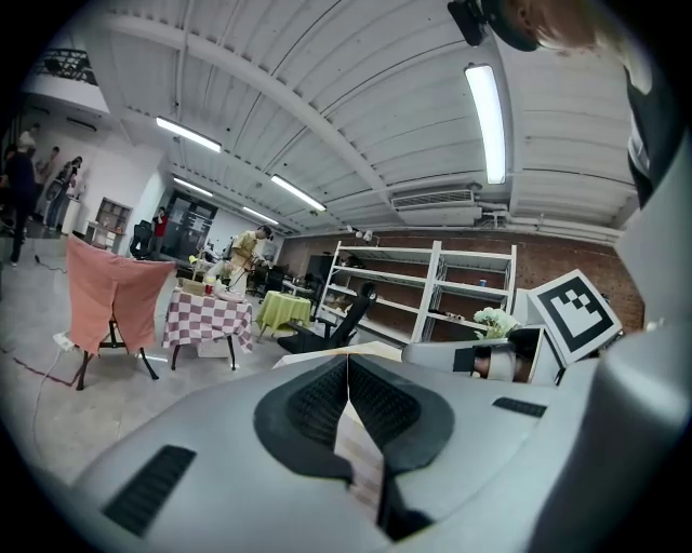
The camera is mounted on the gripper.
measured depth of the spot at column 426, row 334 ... 2.25 m.
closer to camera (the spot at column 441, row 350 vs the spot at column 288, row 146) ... The spot at column 441, row 350.
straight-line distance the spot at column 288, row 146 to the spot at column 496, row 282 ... 3.76 m.
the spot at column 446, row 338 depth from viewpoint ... 2.12 m.
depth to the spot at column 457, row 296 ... 2.20 m.
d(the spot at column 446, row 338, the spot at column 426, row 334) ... 0.30 m.
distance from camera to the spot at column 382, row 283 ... 3.19 m.
